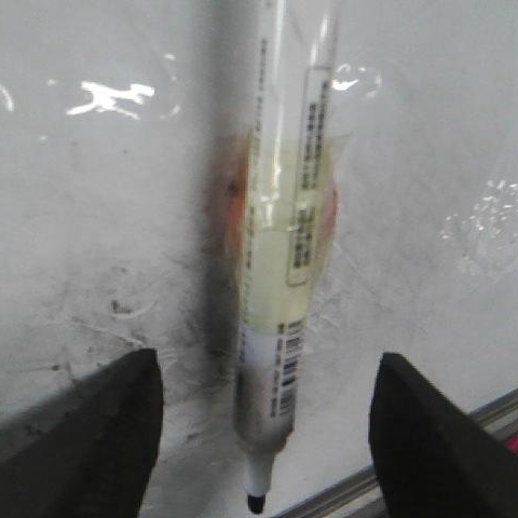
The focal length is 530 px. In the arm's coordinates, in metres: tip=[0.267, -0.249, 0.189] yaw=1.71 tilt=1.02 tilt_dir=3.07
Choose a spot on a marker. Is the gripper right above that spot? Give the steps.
Marker: at (289, 200)
Going straight down, the gripper lands at: (262, 395)
Offset right in the picture ≈ -0.008 m (measured in the arm's xy plane; from this camera angle, the point appears right of the landing spot)
Offset up in the picture ≈ 0.026 m
Picture right, in the arm's axes = (cos(yaw), sin(yaw)) = (cos(1.71), sin(1.71)) = (-0.139, 0.990)
Picture up, in the arm's axes = (-sin(yaw), cos(yaw)) = (-0.990, -0.139)
Move = offset right × picture right + offset up × picture up = -0.008 × (-0.139, 0.990) + 0.026 × (-0.990, -0.139) = (-0.025, -0.012) m
Target = tip + move = (0.267, -0.249) + (-0.025, -0.012) = (0.242, -0.261) m
Distance to move = √((-0.025)² + (-0.012)²) = 0.028 m
Lined up (within 0.02 m)? 0.028 ≥ 0.02, so no
